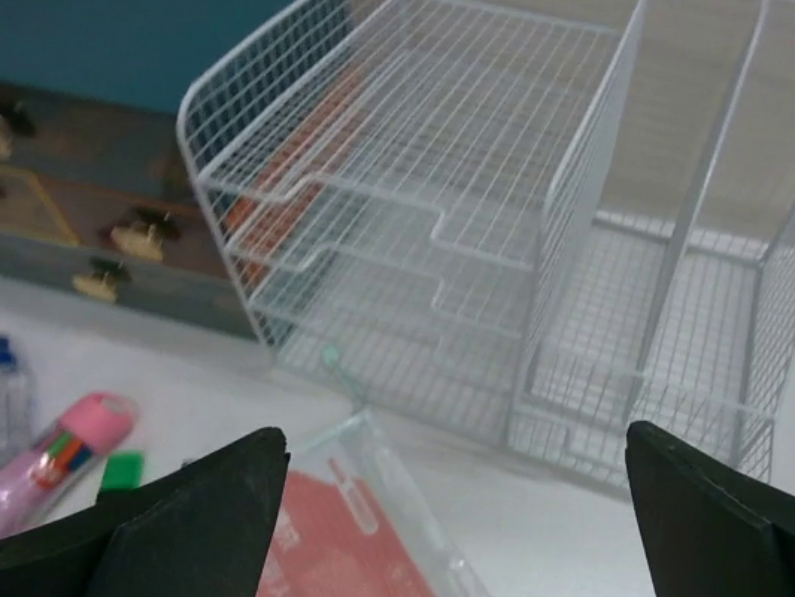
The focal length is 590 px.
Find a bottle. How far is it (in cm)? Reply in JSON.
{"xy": [96, 423], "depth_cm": 44.8}
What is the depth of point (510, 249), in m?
0.607
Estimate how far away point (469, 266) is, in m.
0.596
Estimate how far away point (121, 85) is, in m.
0.364
